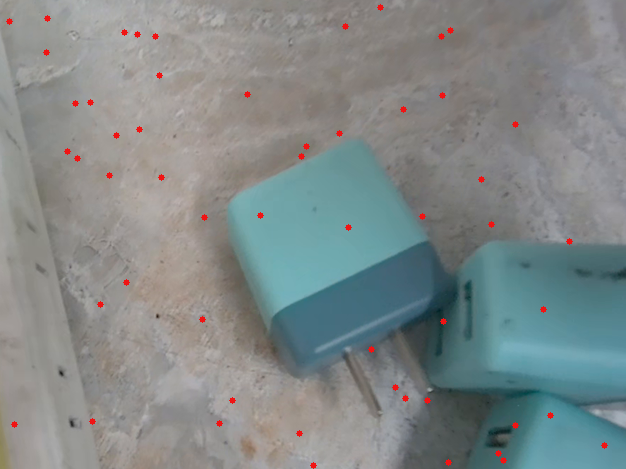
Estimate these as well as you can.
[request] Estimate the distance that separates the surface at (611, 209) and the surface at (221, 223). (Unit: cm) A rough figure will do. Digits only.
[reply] 11
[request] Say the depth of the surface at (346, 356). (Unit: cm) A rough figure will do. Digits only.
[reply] 13
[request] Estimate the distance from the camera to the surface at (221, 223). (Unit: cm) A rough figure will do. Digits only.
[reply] 15
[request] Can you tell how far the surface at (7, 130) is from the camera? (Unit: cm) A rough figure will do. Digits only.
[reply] 12
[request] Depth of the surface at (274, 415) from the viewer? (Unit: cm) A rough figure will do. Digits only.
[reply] 13
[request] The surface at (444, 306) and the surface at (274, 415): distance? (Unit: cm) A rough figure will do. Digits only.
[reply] 5
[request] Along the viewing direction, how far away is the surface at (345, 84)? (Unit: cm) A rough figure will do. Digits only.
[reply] 17
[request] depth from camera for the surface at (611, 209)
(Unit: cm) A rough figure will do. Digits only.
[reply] 16
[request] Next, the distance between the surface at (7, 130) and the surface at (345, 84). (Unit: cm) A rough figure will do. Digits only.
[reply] 11
